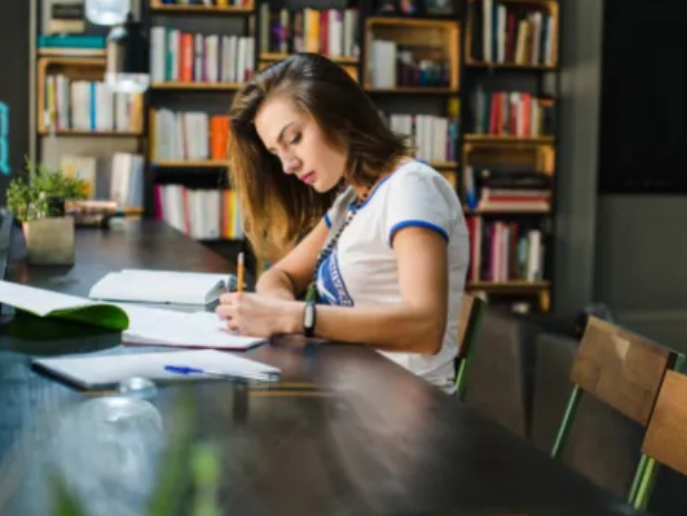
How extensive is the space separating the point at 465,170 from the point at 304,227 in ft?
11.0

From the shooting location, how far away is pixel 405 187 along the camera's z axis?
209 cm

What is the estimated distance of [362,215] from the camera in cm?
222

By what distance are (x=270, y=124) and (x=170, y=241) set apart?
5.09 feet

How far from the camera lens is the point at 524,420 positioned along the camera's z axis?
379 centimetres

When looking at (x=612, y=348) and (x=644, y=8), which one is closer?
(x=612, y=348)

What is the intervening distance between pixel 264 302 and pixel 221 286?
578 millimetres

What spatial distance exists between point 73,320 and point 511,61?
171 inches

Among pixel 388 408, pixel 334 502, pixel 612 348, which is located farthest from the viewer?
pixel 612 348

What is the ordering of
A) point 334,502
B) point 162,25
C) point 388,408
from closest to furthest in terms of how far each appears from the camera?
point 334,502 → point 388,408 → point 162,25

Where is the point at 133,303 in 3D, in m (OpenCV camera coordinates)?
(-0.43, 0.09, 2.32)

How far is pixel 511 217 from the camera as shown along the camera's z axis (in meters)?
6.29

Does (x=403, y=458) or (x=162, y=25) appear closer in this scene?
(x=403, y=458)

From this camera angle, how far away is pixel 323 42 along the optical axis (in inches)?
225

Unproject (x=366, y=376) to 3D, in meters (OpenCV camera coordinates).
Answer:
(0.03, 0.17, 1.66)

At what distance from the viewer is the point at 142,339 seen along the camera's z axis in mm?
1900

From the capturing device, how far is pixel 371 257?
2211 mm

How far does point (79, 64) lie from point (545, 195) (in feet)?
8.28

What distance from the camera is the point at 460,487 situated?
1122mm

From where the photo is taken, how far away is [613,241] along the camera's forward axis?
6622 millimetres

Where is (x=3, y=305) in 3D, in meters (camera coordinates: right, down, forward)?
(-0.65, 0.09, 2.17)

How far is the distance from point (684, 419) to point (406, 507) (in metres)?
0.78
